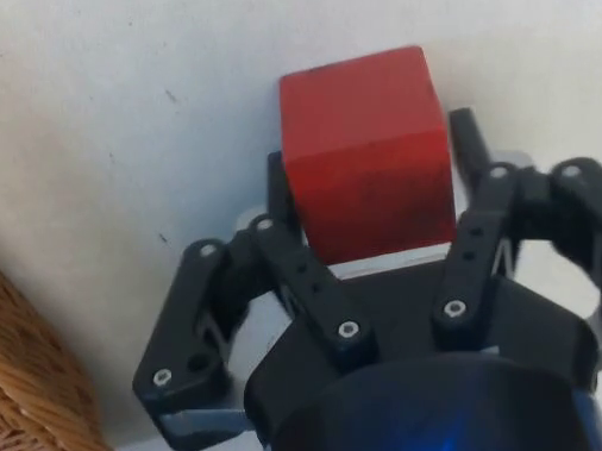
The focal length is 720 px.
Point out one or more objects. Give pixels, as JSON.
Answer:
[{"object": "cube", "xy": [367, 158]}]

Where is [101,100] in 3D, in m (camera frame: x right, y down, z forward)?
(-0.070, -0.044, 0.257)

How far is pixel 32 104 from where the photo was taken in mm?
256

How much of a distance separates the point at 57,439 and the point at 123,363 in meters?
0.076

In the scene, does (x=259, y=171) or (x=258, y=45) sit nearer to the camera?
(x=258, y=45)

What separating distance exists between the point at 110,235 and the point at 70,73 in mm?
74

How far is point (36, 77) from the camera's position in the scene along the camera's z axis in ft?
0.820

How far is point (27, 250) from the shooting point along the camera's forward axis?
302 mm

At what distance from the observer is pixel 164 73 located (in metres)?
0.251

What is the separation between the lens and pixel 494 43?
250 mm

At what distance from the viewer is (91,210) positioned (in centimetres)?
28.9

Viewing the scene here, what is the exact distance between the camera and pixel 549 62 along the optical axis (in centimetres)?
25.6

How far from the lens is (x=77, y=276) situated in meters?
0.314

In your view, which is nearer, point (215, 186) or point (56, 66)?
point (56, 66)

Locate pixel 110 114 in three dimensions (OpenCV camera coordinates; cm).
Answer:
(-6.8, -3.9, 26.0)

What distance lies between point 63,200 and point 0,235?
0.112 ft

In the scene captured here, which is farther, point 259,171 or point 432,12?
point 259,171

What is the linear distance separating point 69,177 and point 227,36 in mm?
86
